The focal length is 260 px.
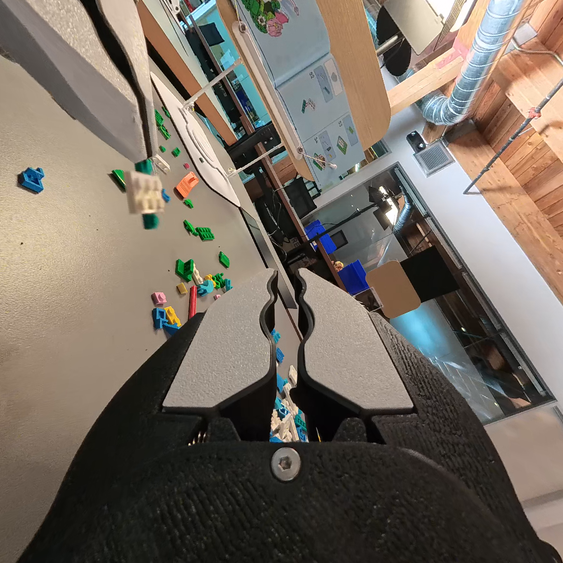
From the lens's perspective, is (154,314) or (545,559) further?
(154,314)

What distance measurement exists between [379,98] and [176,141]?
1.335ft

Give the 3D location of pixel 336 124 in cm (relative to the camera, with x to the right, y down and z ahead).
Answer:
(10.8, -30.9, 50.5)

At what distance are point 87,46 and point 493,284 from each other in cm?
432.0

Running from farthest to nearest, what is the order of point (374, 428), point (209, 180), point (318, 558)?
point (209, 180), point (374, 428), point (318, 558)

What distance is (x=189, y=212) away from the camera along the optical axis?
31.2cm

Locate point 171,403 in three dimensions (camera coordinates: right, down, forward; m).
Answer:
(-0.027, 0.030, 0.064)

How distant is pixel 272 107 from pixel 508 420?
14.275 feet

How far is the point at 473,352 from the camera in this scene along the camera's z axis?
3.355m

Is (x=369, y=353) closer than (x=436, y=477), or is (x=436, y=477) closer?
(x=436, y=477)

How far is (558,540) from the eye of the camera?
2.822m

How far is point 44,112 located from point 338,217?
420.2 cm

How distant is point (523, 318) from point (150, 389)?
4426mm

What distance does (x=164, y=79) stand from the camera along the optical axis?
0.522 meters

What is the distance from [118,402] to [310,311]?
63 millimetres

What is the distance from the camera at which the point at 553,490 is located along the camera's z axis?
2.924 metres

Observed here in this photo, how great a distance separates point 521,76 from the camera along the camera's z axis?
2.335 meters

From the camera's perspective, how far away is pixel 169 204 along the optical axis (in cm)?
27.4

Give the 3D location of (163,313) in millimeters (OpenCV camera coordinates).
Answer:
(-81, 22, 177)

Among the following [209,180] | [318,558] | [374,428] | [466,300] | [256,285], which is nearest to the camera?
[318,558]

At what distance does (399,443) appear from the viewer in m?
0.055

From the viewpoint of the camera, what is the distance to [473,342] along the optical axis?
11.065ft

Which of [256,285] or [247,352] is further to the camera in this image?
[256,285]
